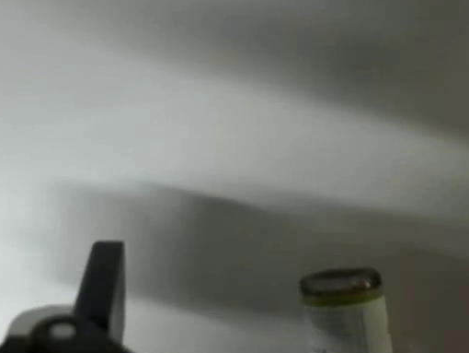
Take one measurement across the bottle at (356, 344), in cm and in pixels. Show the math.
Physical span ≈ 2.4 cm
Endpoints: (308, 351), (391, 339)
Span in the image = √((391 - 308)² + (351 - 339)²) = 84 px
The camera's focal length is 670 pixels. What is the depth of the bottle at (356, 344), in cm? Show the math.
Depth = focal length · physical span / span in the image = 670 · 2.4 / 84 = 19.1 cm
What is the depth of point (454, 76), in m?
0.216
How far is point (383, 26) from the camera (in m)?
0.214
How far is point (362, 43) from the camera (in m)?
0.214
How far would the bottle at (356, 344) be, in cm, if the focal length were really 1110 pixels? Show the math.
Depth = focal length · physical span / span in the image = 1110 · 2.4 / 84 = 31.7 cm
